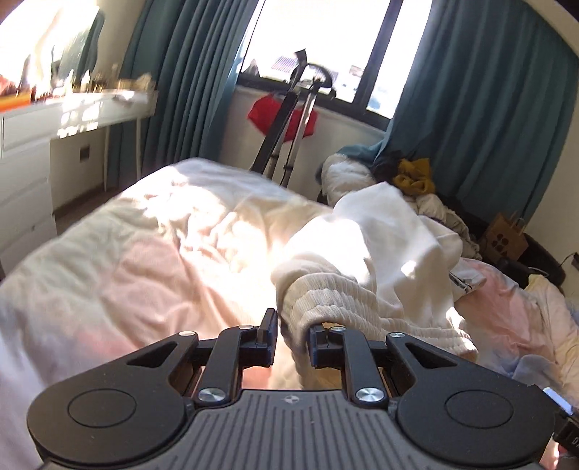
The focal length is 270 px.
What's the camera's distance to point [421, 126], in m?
1.31 m

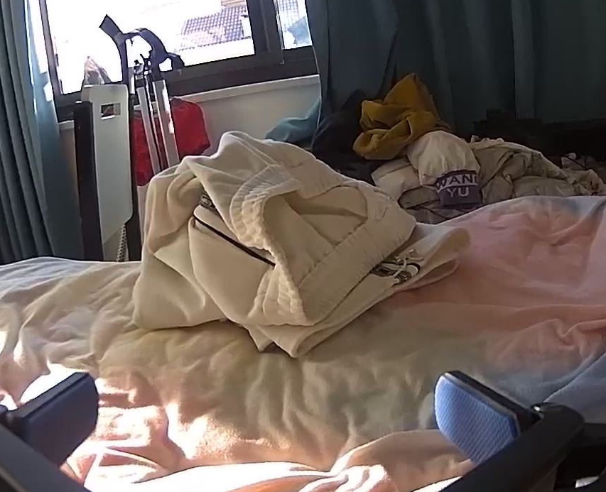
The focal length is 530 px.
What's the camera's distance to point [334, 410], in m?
0.40 m

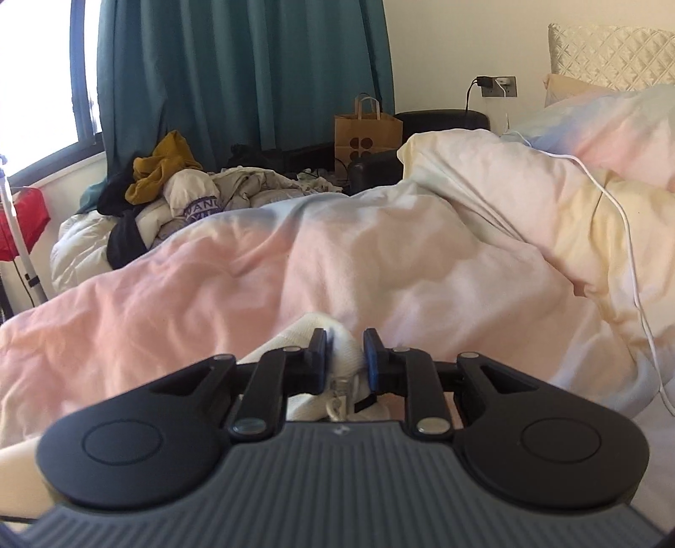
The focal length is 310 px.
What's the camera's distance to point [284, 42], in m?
1.18 m

